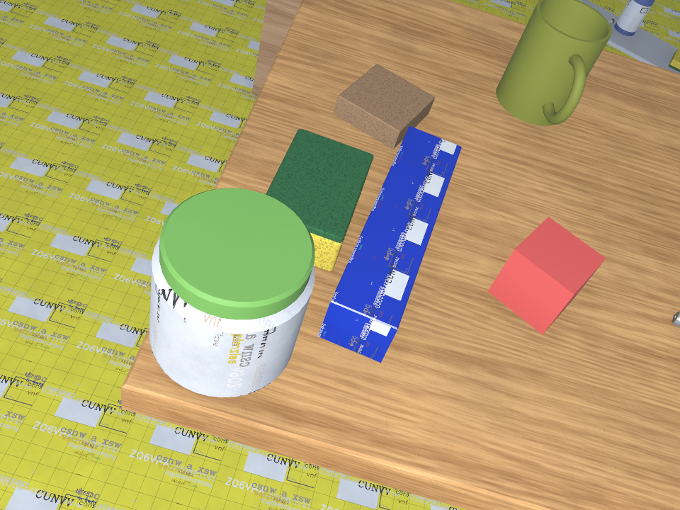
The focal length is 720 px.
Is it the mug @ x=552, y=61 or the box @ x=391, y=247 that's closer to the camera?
box
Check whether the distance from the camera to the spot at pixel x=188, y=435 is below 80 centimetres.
No
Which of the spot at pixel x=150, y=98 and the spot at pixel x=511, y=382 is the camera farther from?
spot at pixel x=150, y=98
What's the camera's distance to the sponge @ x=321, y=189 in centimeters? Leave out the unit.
50.0
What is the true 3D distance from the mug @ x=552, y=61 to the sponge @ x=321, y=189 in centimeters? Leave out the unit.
25.8
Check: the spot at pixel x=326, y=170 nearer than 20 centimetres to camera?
No
